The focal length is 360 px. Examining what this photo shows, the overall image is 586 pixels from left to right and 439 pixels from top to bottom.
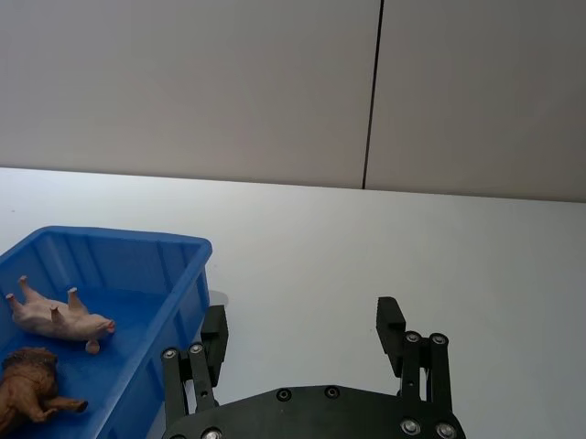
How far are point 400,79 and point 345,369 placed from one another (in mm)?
374

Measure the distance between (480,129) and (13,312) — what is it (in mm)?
568

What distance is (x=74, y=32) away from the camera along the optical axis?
52.0 cm

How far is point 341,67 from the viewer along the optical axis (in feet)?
1.590

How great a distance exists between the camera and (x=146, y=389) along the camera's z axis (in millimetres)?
241

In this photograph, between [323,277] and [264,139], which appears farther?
[264,139]

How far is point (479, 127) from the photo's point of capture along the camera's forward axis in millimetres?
490

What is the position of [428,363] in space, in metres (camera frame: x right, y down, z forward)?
(0.054, 0.057, 0.143)

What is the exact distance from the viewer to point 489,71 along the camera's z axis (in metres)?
0.453

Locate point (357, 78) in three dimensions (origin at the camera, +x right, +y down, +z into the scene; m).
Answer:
(0.090, -0.192, 0.488)

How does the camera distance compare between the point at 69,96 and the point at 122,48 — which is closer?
the point at 122,48

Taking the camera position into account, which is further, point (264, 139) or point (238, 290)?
point (264, 139)

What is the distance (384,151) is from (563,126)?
0.753 feet

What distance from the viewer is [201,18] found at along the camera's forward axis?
0.483 m

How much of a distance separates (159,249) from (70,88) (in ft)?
1.309

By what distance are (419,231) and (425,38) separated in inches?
9.58

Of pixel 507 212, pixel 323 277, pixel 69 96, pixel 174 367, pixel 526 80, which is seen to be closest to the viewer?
pixel 174 367

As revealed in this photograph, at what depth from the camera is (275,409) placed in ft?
0.363

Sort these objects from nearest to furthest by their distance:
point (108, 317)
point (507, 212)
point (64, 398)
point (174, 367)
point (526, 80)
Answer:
point (174, 367) → point (64, 398) → point (108, 317) → point (526, 80) → point (507, 212)

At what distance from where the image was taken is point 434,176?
54.0 centimetres

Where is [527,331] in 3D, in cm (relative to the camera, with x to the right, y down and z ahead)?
(21.6, 10.3, 32.7)

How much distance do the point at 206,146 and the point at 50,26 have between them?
0.276 meters

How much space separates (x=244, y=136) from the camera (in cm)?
56.1
